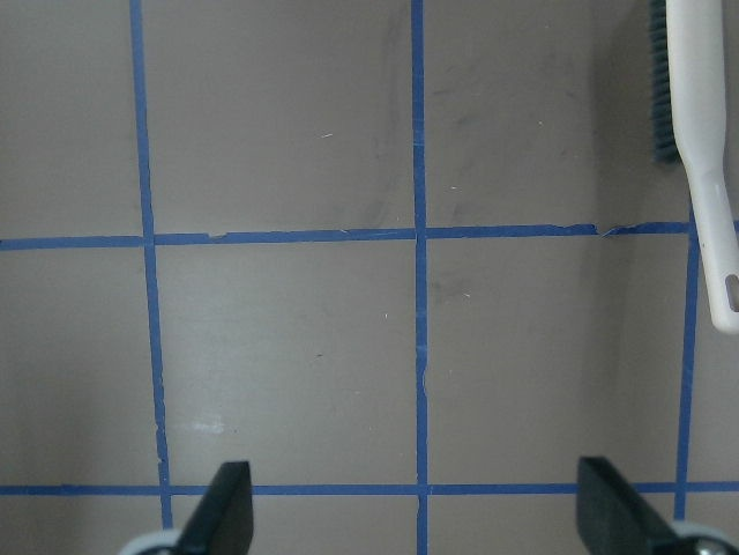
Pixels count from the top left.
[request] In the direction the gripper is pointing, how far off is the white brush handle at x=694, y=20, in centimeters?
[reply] 25.7 centimeters
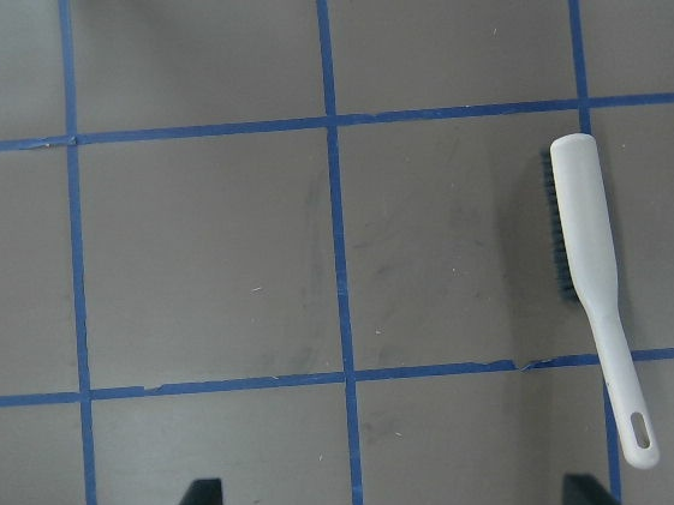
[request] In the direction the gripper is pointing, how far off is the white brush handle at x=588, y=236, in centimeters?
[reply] 31.1 centimeters
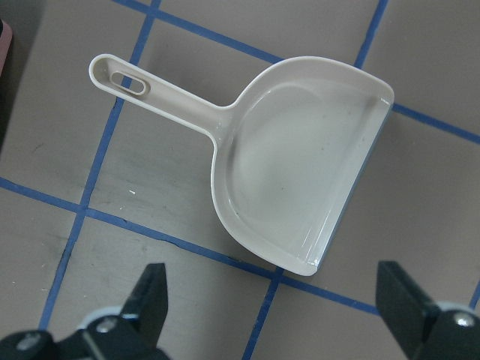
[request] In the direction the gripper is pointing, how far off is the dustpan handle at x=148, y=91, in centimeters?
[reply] 18.4 centimeters
